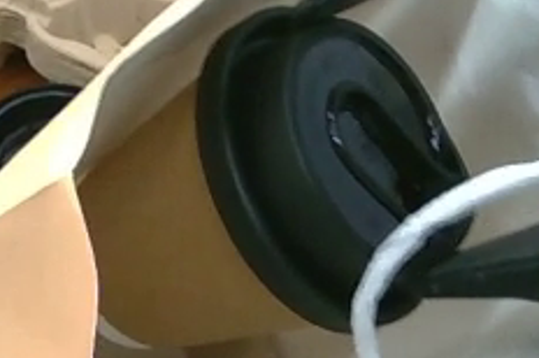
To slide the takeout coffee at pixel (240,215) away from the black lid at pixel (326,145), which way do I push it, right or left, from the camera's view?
Left.
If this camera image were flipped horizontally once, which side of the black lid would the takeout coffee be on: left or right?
Right.
